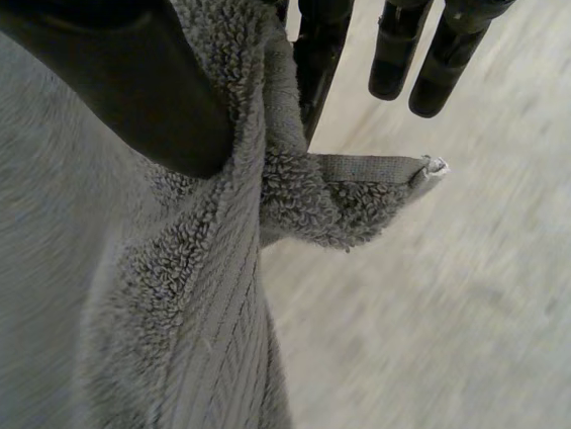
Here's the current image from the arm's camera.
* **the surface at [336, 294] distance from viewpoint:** 59.5 centimeters
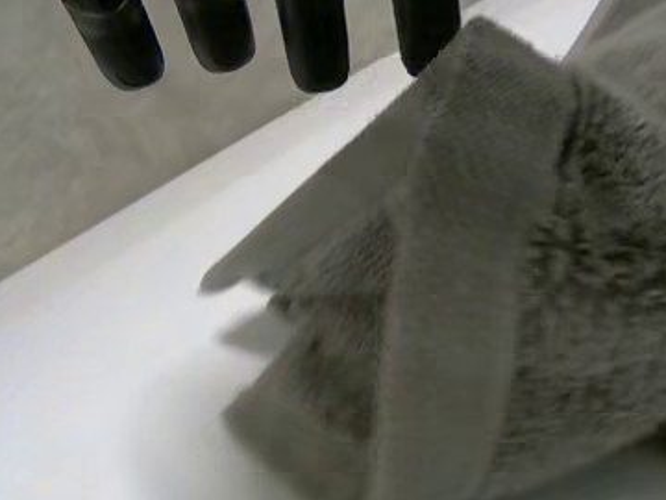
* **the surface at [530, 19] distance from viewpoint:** 68.7 centimeters
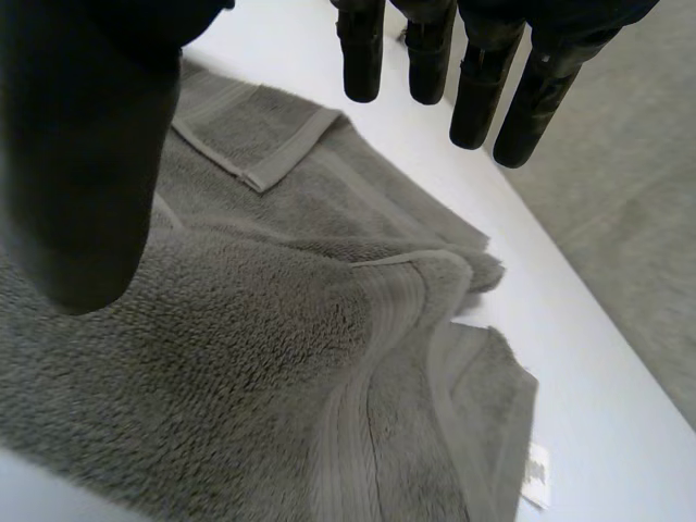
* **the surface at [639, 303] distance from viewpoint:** 57.5 centimeters
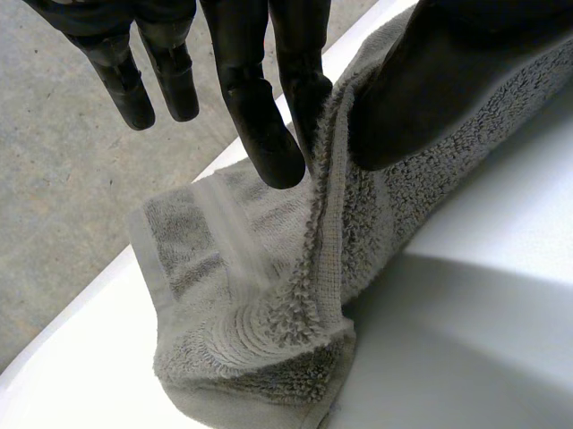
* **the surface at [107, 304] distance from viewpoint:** 46.8 centimeters
